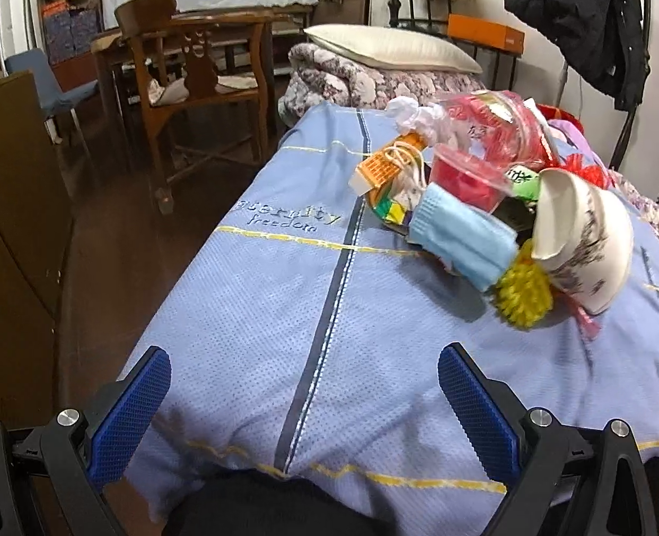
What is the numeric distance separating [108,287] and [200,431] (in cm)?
91.3

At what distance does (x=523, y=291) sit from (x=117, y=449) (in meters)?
0.201

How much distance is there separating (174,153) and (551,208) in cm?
151.6

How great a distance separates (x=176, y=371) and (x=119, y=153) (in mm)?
1711

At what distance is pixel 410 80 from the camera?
38.29 inches

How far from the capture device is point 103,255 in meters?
0.920

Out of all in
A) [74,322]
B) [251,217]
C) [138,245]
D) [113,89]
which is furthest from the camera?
[113,89]

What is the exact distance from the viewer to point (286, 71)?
2.803 metres

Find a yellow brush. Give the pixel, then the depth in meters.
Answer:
(524, 296), 0.166 meters

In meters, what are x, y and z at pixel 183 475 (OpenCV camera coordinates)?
(-0.079, 0.117, 0.142)

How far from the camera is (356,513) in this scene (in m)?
0.133

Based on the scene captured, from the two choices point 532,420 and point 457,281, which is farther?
point 457,281

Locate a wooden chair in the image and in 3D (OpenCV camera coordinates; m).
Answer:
(198,76), at (-0.393, -0.587, 0.816)

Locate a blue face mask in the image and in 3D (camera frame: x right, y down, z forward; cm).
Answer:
[458,240], at (6.9, -1.4, 16.6)

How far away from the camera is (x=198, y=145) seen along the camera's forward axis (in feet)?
5.102

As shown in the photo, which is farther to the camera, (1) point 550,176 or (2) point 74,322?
(2) point 74,322

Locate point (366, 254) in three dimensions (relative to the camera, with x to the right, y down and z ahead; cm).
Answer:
(2.5, -0.9, 21.7)

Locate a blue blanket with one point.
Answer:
(251, 320)

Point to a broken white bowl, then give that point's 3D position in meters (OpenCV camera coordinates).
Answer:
[585, 240], at (0.138, -0.013, 0.135)

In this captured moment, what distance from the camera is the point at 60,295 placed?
0.746m

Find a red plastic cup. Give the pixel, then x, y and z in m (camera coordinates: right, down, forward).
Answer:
(463, 176), at (0.076, -0.050, 0.168)

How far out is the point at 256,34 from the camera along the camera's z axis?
80.1 cm

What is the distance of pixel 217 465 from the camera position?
0.461 ft
